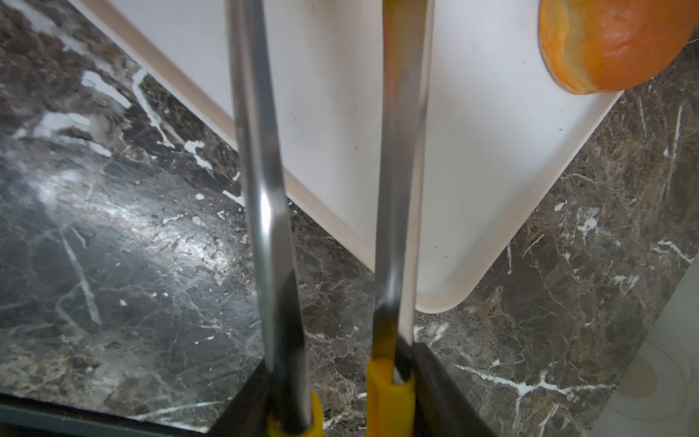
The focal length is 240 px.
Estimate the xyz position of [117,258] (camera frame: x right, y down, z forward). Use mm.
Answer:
(-112, 19, 118)

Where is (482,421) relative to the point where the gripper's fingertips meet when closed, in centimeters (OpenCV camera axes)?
(3.2, -0.4, -3.5)

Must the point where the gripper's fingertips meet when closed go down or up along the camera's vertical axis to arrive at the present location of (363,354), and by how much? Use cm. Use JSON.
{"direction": "down", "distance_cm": 4.1}

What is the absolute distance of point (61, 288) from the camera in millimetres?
114

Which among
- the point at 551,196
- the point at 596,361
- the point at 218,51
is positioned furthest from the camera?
the point at 596,361

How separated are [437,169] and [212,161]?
13.3 cm

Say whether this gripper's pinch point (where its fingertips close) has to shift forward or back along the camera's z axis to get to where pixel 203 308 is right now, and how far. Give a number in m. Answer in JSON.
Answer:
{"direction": "forward", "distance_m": 0.040}

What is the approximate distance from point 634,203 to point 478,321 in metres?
0.199

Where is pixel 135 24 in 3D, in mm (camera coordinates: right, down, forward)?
(-90, -76, 103)

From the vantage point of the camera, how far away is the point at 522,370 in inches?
9.29

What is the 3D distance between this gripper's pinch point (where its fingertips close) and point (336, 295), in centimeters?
6.4

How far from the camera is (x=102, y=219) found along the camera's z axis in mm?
114

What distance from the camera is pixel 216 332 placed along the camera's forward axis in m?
0.140

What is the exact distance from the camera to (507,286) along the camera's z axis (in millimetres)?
207

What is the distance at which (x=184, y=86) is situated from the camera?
108 mm

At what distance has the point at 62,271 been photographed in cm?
11.3

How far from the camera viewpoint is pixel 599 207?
0.736 ft

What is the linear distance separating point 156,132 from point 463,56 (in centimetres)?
17.4

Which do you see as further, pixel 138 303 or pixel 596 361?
pixel 596 361

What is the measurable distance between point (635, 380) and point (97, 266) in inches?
23.39

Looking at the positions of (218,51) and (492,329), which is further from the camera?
(492,329)

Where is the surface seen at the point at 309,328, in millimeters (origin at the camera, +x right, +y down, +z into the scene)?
(-25, 67, 157)

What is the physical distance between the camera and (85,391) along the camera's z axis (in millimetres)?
125

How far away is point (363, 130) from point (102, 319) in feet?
0.535

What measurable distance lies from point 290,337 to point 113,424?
151 mm

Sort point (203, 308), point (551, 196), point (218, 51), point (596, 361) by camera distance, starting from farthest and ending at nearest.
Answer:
point (596, 361) → point (551, 196) → point (203, 308) → point (218, 51)

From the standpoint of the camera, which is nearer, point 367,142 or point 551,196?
point 367,142
